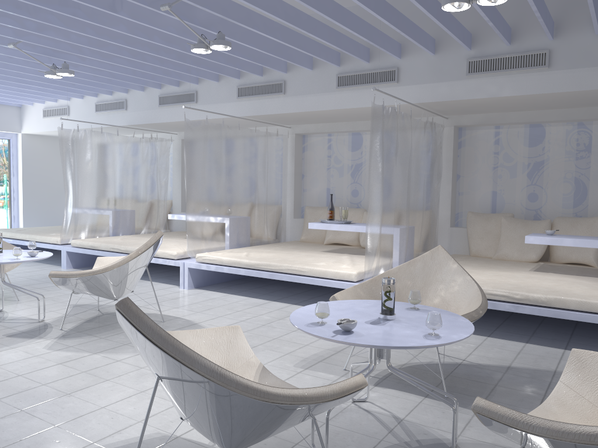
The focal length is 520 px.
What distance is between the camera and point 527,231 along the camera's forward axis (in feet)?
17.9

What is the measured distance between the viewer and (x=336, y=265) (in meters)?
4.90

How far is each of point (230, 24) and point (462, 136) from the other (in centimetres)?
305

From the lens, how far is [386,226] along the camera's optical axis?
471 cm

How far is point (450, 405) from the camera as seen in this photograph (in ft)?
7.28

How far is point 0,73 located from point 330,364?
5631 millimetres

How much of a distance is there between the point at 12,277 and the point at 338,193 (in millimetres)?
4183

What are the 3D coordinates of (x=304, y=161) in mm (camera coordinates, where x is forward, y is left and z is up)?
(7352, -79, 891)

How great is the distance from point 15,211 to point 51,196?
659mm

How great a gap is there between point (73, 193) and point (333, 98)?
3706 millimetres

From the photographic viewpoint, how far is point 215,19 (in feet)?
14.7

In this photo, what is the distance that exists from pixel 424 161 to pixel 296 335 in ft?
8.13

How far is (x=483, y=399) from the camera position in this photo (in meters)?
1.64

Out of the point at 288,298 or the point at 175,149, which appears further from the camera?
the point at 175,149

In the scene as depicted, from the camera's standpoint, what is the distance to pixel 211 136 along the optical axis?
19.4 feet

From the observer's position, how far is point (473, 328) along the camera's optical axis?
7.35ft

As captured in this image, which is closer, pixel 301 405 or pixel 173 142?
pixel 301 405

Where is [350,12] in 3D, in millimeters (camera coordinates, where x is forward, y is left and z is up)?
(4310, -430, 1762)

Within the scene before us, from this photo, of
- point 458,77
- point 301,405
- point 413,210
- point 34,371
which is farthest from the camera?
point 413,210

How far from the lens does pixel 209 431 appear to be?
69.4 inches

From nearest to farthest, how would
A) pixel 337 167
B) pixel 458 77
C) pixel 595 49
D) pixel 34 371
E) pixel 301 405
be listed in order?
pixel 301 405
pixel 34 371
pixel 595 49
pixel 458 77
pixel 337 167

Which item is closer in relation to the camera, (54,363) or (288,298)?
(54,363)

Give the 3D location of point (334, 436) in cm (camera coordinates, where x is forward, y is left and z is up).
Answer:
(235, -16, -97)
